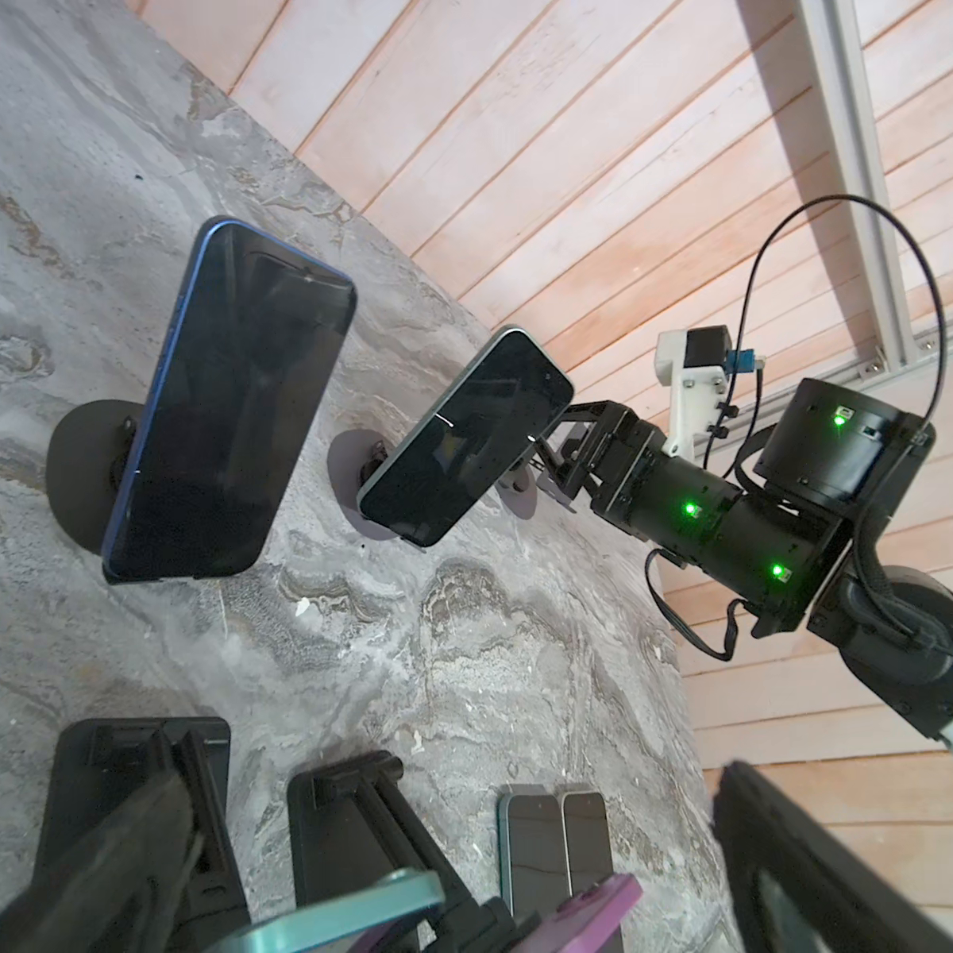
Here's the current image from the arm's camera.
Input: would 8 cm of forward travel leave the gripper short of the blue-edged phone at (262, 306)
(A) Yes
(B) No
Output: A
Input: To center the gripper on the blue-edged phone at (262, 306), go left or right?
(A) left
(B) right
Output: A
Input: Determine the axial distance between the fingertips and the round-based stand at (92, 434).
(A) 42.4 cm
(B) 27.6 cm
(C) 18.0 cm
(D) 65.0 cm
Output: C
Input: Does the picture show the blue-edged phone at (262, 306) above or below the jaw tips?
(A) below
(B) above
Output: B
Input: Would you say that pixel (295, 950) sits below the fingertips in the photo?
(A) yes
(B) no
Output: A
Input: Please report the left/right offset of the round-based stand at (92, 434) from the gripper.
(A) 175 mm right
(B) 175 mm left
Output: B
